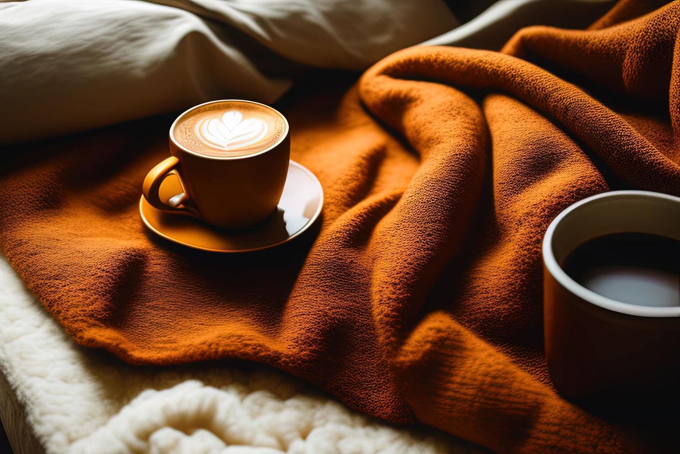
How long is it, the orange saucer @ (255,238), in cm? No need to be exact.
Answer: About 13 cm.
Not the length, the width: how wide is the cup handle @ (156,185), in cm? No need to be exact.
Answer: It measures about 3 cm.
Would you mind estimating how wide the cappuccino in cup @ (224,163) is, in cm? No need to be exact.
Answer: Maybe 10 cm.
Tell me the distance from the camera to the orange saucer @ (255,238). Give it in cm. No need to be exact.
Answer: Estimated at 63 cm.
